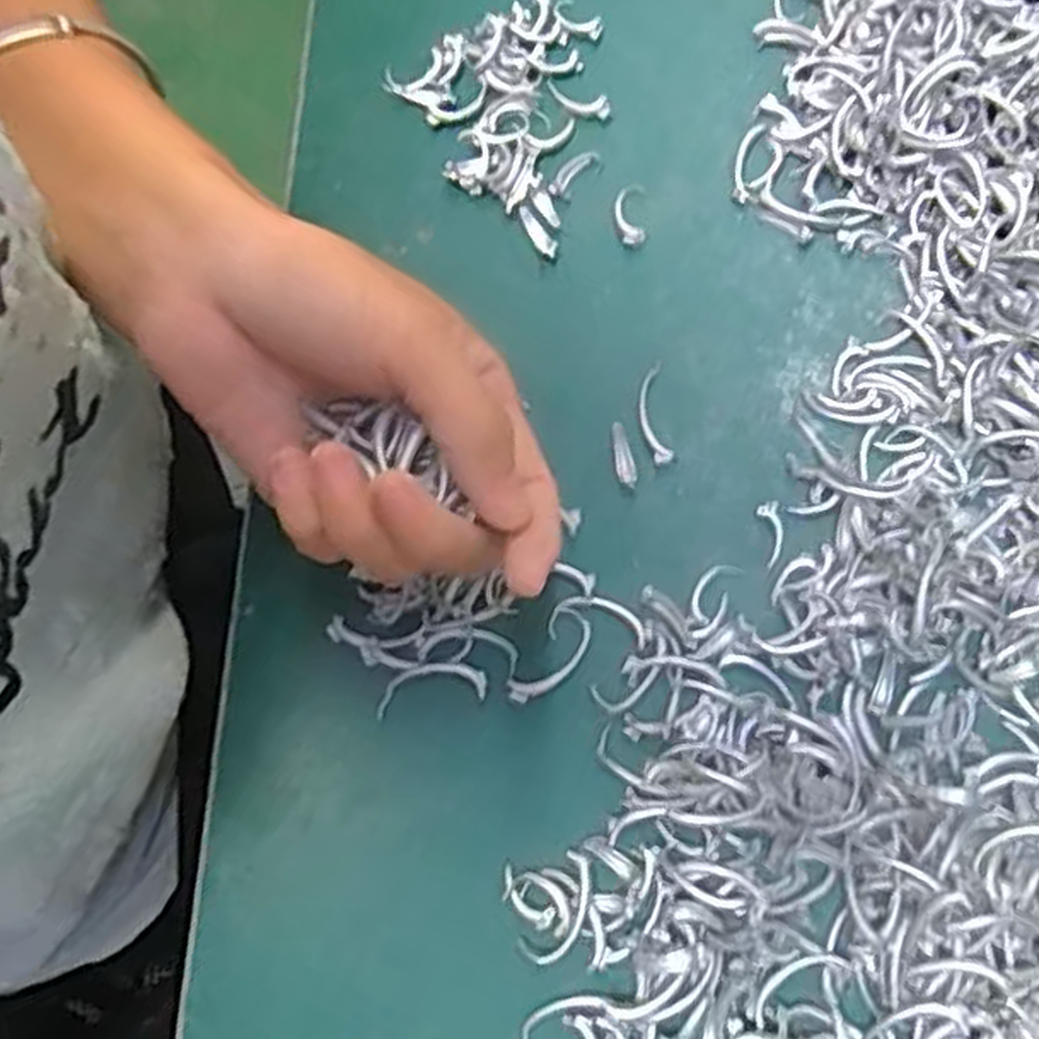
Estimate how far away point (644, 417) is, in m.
0.319
